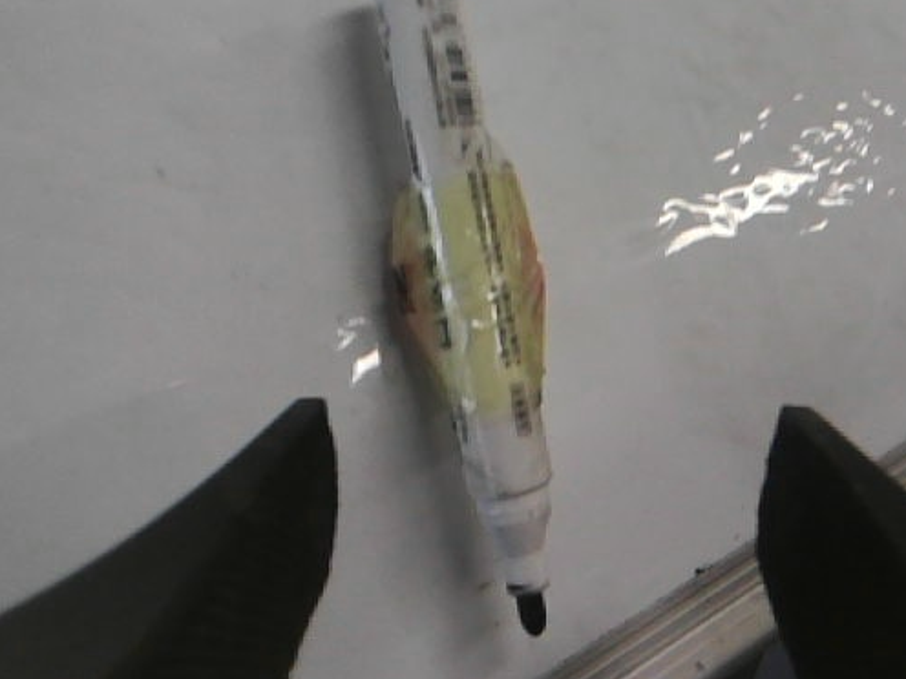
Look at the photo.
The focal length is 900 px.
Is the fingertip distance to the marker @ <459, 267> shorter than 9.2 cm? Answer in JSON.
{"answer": true}
